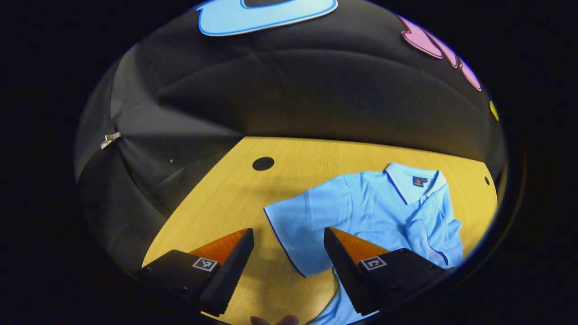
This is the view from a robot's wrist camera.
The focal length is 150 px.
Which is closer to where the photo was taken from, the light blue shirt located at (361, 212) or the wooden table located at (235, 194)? light blue shirt
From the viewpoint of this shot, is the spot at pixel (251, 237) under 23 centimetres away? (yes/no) yes
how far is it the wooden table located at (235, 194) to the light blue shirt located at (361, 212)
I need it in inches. 9.1
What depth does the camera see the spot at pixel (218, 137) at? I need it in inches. 17.1
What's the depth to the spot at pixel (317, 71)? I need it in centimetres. 21.3
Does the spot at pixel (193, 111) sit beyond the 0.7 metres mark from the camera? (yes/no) no
